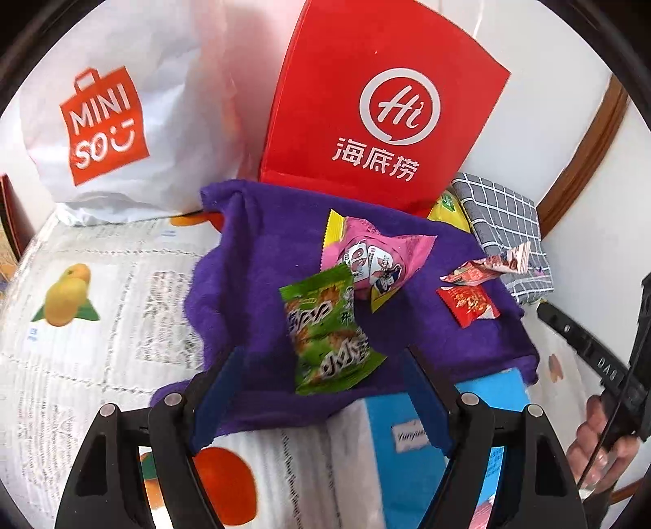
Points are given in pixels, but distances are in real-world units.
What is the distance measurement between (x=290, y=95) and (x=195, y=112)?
8.1 centimetres

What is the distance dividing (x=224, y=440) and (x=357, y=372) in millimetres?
95

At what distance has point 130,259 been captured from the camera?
0.570 feet

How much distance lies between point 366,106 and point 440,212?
0.203m

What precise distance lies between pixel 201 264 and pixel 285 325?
7.6cm

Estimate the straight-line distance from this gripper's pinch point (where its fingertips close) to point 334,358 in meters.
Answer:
0.017

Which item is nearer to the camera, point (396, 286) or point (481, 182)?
point (396, 286)

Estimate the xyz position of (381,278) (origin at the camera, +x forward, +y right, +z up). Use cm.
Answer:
(17.9, 4.4, 0.3)

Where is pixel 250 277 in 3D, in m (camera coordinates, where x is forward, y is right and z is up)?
(0.198, -0.057, 0.004)

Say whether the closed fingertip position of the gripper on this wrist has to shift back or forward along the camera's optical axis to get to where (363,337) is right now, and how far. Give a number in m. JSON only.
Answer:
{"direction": "forward", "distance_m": 0.024}

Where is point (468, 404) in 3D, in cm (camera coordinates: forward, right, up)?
(6.6, 4.9, -4.1)

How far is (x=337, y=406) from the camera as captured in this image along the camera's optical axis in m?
0.127

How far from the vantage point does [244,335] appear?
0.526ft

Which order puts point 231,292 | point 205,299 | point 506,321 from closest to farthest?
point 205,299 → point 231,292 → point 506,321

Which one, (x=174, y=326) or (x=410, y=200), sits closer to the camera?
(x=174, y=326)

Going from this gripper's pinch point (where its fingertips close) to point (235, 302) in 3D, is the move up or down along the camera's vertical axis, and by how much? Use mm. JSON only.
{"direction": "up", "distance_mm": 21}

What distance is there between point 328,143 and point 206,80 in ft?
0.425

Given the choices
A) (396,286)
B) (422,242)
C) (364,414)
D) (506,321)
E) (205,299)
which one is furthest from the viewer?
(506,321)

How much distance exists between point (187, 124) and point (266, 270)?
143 millimetres

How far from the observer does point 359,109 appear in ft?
0.612

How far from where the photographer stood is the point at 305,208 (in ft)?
0.829

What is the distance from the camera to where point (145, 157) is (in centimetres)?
14.7

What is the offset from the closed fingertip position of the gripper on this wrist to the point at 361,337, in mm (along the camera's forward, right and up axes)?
(24, 26, 0)

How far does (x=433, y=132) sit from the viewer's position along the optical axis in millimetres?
207

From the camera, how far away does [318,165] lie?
234 millimetres

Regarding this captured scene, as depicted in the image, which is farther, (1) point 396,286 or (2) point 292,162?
(2) point 292,162

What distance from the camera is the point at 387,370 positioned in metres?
0.181
